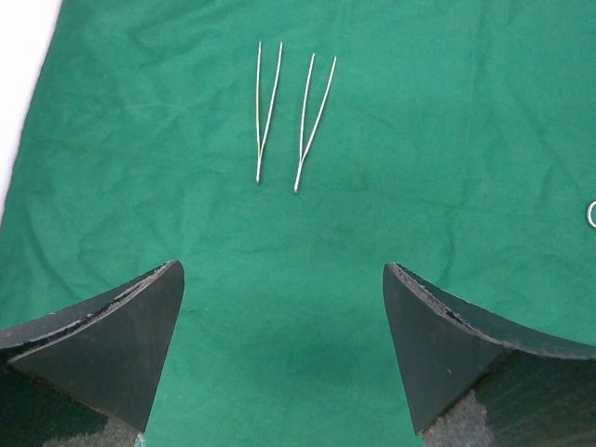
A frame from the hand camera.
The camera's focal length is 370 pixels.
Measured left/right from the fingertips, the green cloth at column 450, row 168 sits 5.5 inches right.
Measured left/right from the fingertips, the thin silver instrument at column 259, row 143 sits 1.3 inches left.
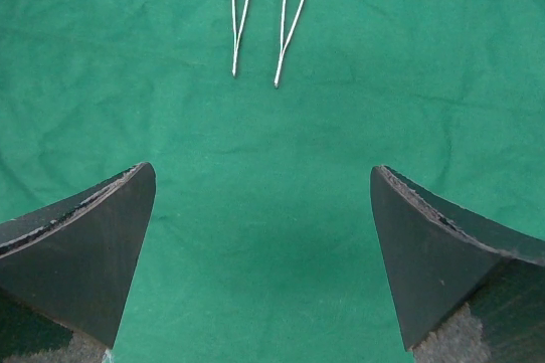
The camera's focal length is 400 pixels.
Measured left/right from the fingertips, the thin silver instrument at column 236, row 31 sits 1.2 inches left.
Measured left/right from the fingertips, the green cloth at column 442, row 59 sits 5.3 inches right.
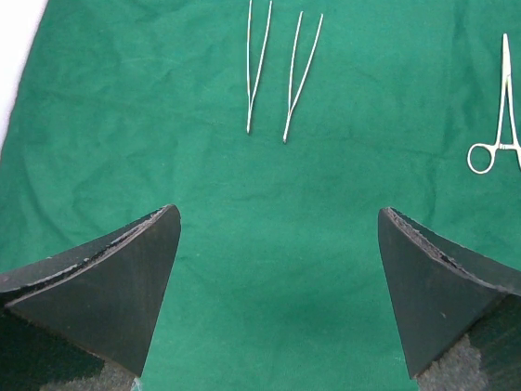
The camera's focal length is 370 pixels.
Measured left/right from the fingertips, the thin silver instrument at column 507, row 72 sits 8.2 inches right.
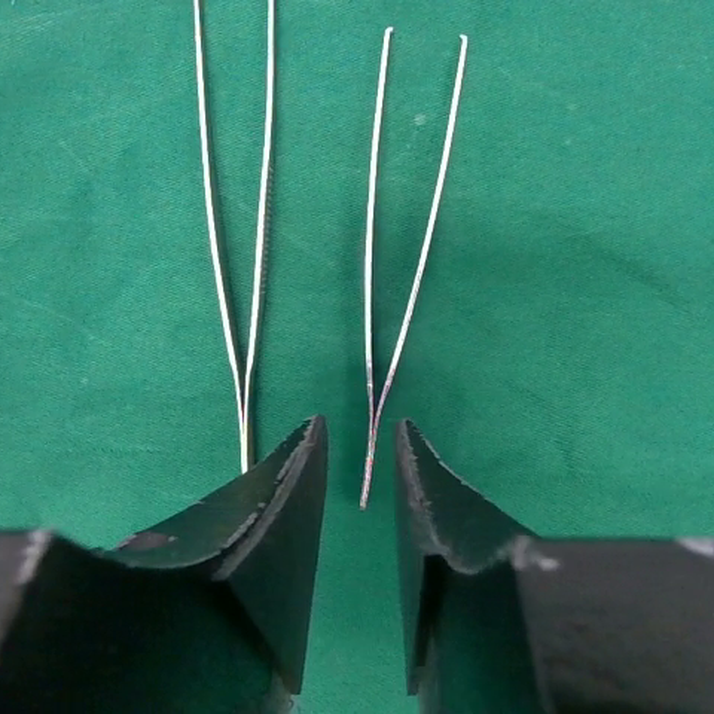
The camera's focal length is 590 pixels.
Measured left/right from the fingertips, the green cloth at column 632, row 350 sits 3.1 inches right.
